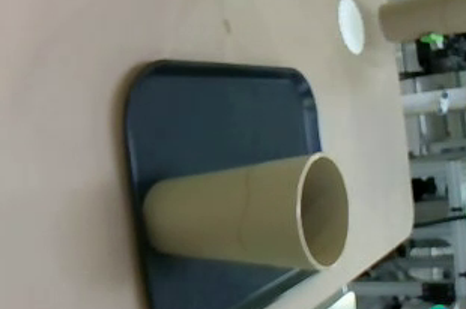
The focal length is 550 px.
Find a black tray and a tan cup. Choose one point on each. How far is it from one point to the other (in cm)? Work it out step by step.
Black tray: pixel (196, 116), depth ≈ 52.6 cm
Tan cup: pixel (277, 213), depth ≈ 36.6 cm
Gap across the image ≈ 10.8 cm
Depth gap = 52.6 − 36.6 = 16.0 cm
Distance = √(gap across the image² + depth gap²) = √(10.8² + 16.0²) = 19.3 cm
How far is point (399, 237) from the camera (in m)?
0.994
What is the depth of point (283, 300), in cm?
62.8
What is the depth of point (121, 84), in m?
0.447
